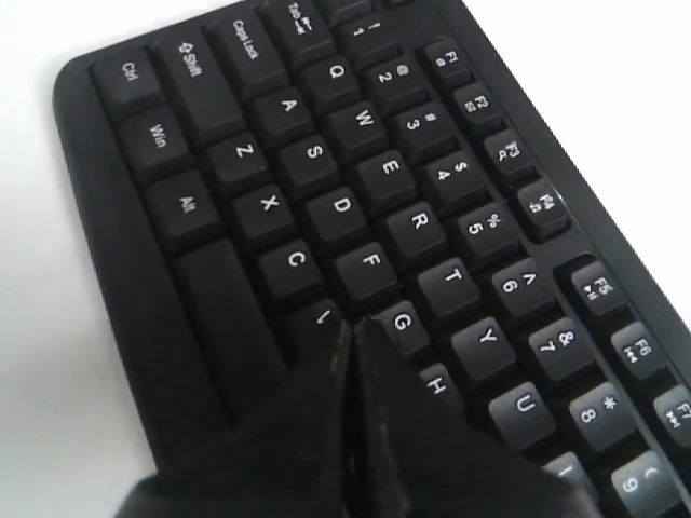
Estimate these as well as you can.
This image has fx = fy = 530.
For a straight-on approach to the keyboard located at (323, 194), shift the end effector 0.3 inches left and 1.2 inches up.
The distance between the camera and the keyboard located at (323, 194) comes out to 6.2 inches.
